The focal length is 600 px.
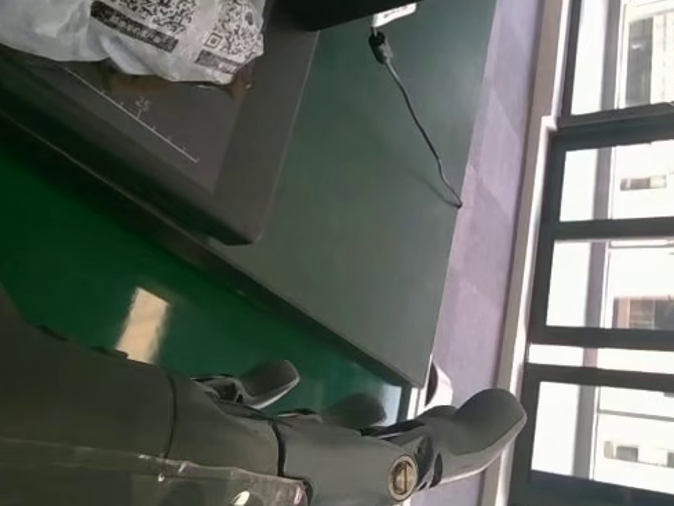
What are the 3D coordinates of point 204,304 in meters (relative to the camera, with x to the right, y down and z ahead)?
(-0.087, 0.034, 0.400)

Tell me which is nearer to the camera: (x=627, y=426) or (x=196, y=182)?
(x=196, y=182)

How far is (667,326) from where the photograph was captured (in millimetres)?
2284

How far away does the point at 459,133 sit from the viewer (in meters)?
0.66

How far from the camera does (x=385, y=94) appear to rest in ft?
1.71

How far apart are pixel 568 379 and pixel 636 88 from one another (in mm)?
1546

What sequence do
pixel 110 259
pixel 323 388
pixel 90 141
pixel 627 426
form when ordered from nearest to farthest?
pixel 90 141 → pixel 110 259 → pixel 323 388 → pixel 627 426

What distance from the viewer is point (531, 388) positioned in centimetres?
241.1

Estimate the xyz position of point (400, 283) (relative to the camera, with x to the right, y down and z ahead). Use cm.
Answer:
(5.9, 2.8, 54.1)

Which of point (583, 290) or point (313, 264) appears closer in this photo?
point (313, 264)

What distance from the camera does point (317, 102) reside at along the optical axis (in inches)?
17.33

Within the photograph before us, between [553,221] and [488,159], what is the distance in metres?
0.55

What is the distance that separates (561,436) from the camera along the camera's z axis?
2297 mm

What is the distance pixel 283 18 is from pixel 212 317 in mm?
198

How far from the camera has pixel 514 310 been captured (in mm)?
2397

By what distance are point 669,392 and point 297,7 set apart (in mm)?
2319

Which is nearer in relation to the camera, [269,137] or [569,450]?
[269,137]

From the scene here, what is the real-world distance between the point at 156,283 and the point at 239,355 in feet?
0.28

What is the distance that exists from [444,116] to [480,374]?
68.95 inches

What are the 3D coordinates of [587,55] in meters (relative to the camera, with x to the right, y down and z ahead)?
(1.316, -1.033, 3.043)

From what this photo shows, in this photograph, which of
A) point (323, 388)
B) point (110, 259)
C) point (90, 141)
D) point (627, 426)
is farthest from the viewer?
point (627, 426)

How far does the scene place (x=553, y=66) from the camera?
2.72m

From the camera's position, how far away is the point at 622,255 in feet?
8.11
